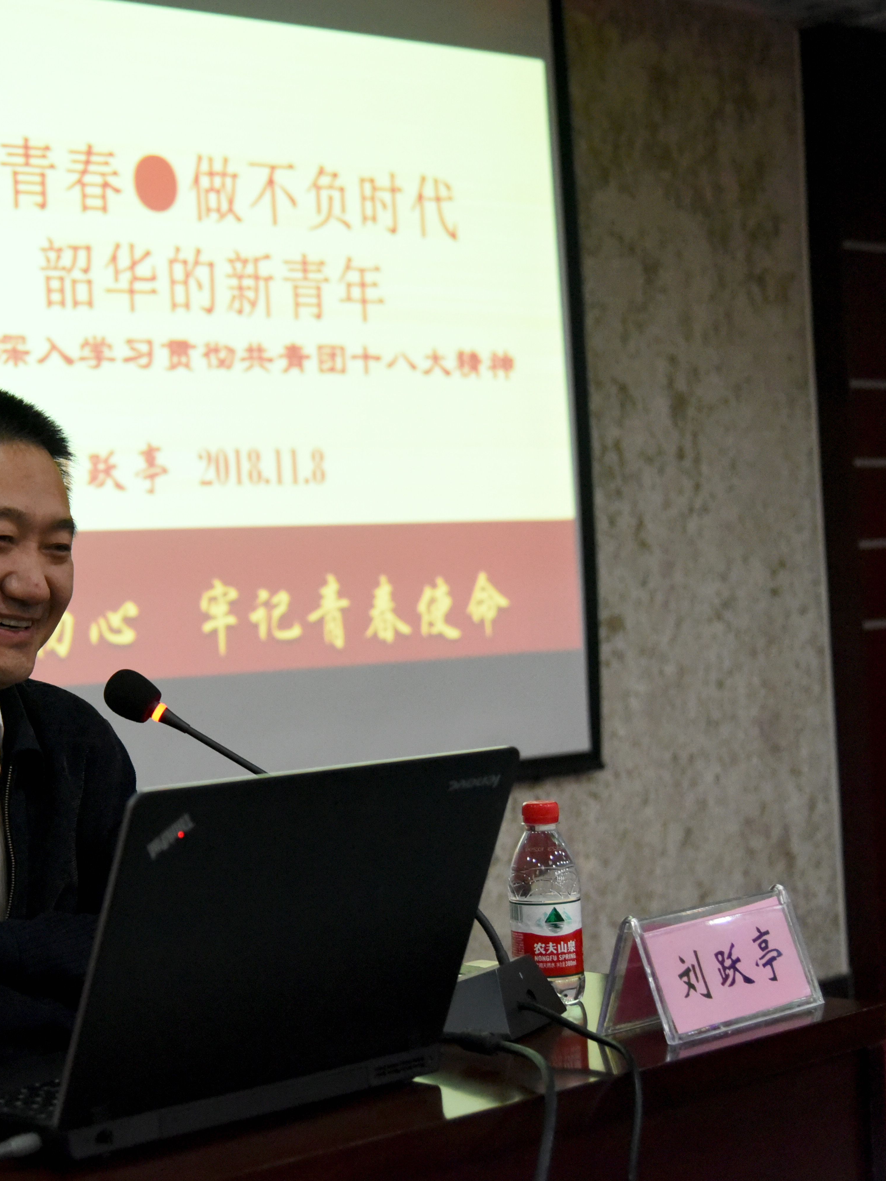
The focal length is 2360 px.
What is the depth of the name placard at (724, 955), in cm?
191.5
